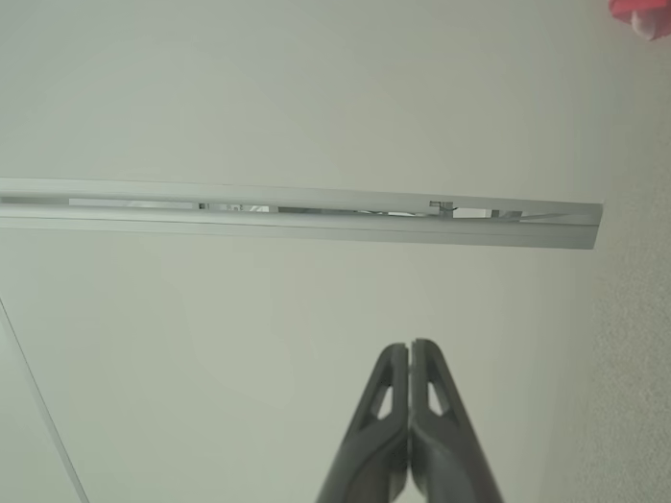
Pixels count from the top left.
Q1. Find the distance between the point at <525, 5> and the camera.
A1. 60.4 centimeters

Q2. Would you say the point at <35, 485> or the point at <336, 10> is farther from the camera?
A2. The point at <35, 485>

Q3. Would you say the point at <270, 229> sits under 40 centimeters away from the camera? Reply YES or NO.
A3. NO

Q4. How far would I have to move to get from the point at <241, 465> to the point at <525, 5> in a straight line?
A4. 91.6 centimeters

